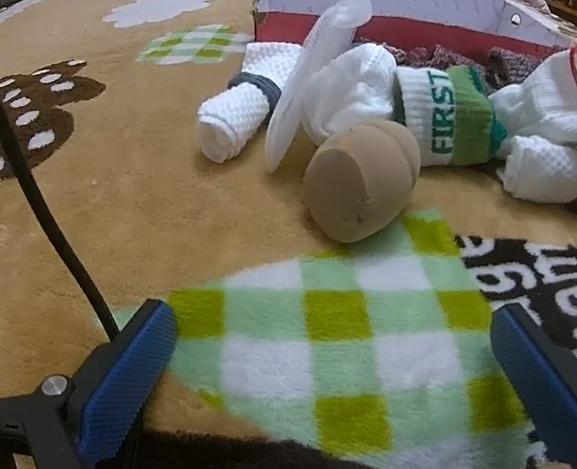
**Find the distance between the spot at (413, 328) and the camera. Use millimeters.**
118 mm.

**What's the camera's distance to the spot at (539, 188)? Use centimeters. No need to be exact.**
16 cm.

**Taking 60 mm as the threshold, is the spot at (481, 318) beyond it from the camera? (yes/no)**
Yes.

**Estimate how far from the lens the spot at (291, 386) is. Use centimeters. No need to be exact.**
11 cm.

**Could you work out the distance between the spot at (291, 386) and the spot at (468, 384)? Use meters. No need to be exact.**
0.05 m.

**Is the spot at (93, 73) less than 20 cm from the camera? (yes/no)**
No.

